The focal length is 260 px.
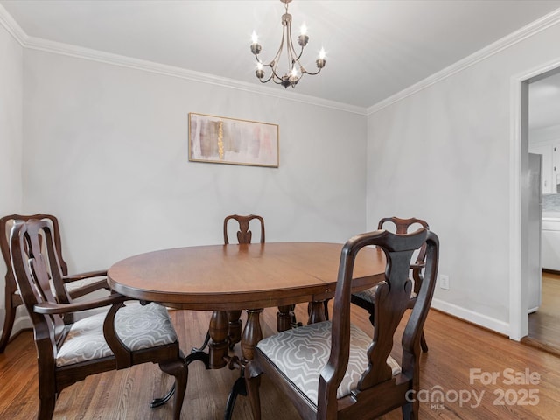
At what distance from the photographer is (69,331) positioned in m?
1.18

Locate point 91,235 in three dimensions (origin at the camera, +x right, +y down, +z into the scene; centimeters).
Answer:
(-171, 23, 238)

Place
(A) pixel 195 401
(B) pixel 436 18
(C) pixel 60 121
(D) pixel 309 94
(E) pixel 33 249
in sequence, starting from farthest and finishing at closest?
1. (D) pixel 309 94
2. (C) pixel 60 121
3. (B) pixel 436 18
4. (A) pixel 195 401
5. (E) pixel 33 249

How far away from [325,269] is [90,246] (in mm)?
2233

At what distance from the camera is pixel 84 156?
236cm

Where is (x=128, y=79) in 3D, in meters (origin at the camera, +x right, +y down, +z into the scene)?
(-1.45, -1.25, 2.51)

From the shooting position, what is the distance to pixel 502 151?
2211mm

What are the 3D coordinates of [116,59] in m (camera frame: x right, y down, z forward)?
(-1.51, -1.40, 2.44)

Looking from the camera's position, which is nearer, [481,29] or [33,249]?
[33,249]

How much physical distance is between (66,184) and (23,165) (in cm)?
32

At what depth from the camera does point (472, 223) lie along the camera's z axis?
245cm

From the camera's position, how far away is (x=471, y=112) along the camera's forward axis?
2.45m

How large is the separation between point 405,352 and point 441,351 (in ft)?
4.37

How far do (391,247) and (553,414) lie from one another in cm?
152

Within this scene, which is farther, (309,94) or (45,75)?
(309,94)

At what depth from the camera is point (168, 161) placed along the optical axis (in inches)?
105

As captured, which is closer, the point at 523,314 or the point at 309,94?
the point at 523,314

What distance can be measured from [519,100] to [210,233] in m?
2.98

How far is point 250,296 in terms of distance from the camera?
2.99 ft

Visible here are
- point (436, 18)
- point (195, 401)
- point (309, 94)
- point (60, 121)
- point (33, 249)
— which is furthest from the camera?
point (309, 94)

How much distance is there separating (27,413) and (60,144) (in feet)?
6.50

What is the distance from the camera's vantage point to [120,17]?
1.96 m

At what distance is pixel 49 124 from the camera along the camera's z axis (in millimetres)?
2266
